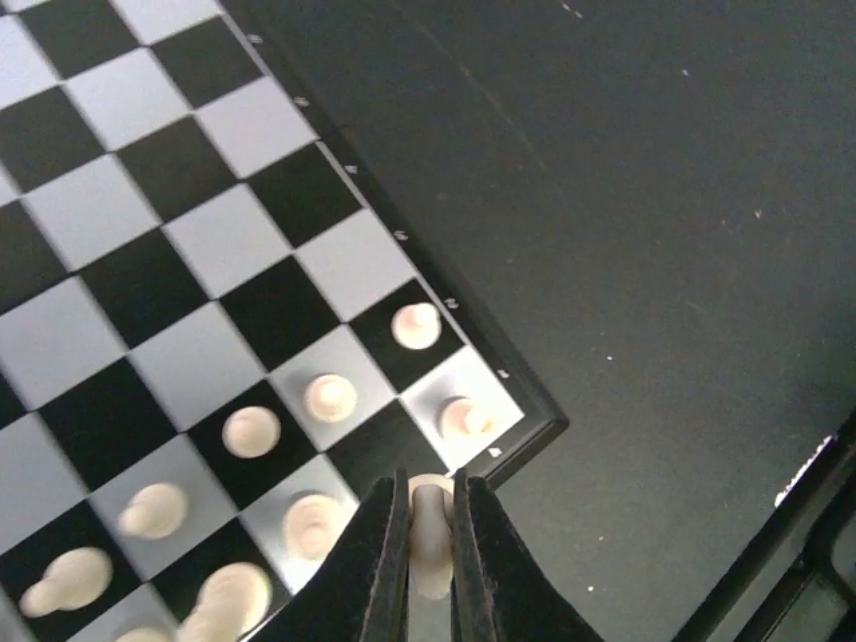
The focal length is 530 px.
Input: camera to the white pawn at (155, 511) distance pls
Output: About 159mm from the camera.
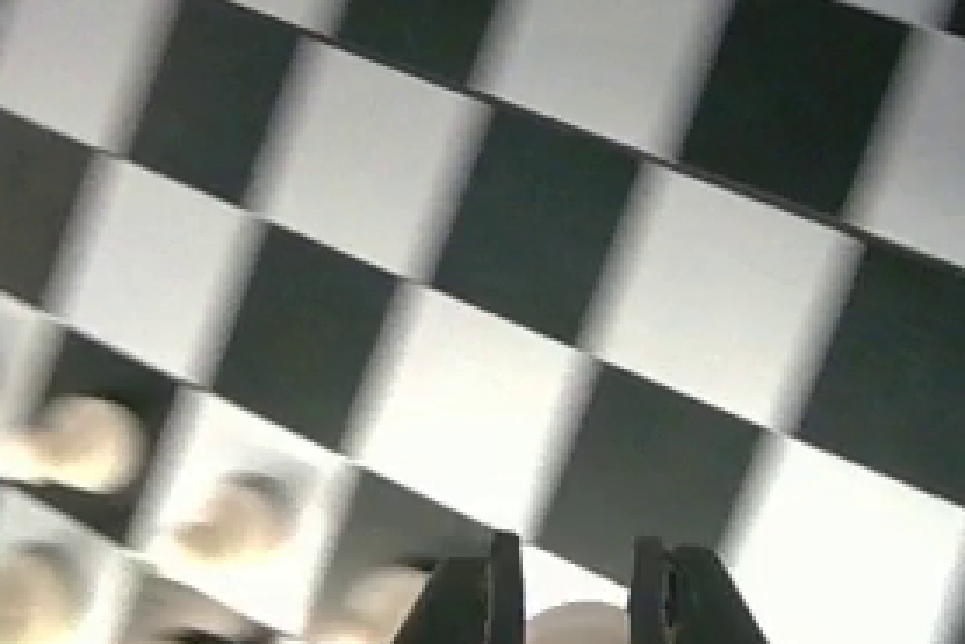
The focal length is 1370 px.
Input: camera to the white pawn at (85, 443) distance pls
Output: About 230mm from the camera.
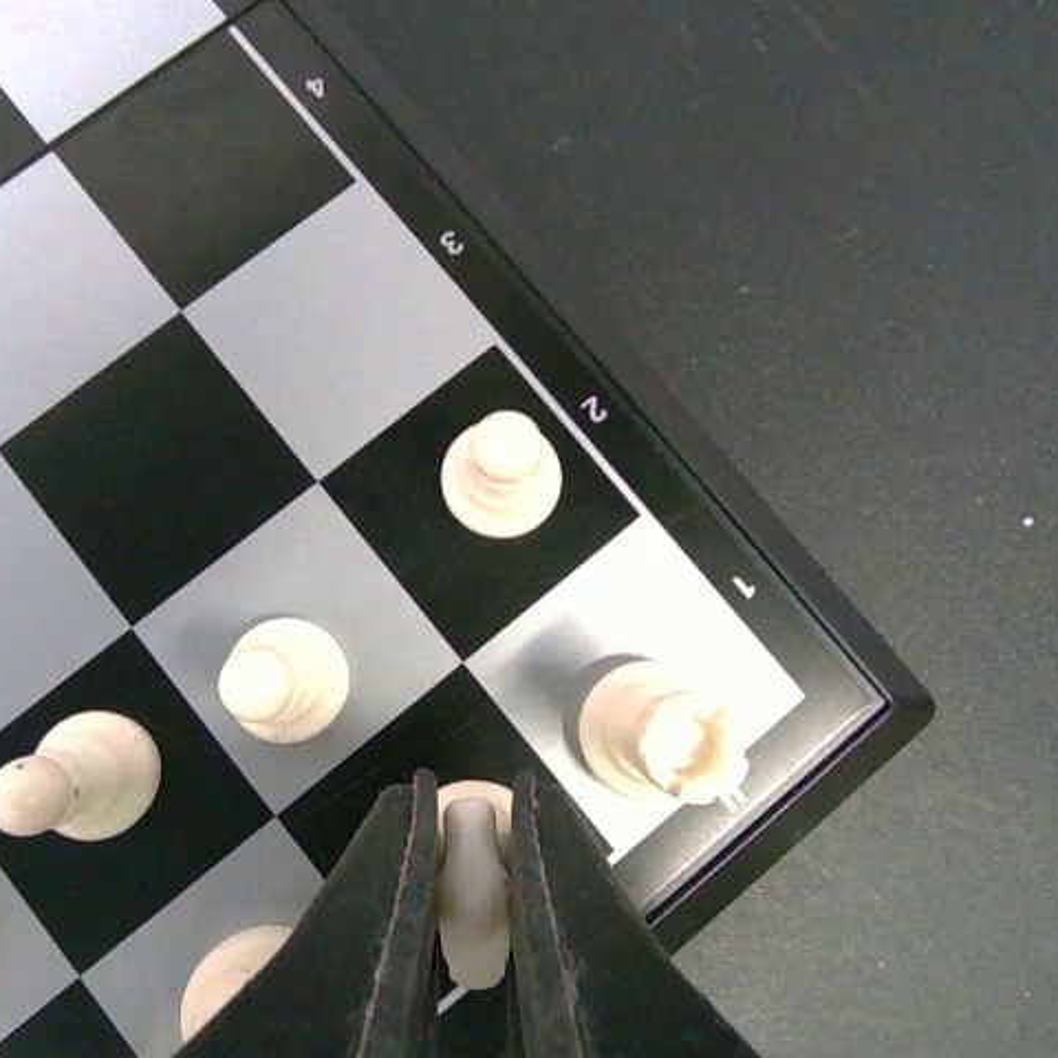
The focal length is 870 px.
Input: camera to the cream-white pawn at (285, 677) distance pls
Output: About 107mm from the camera.
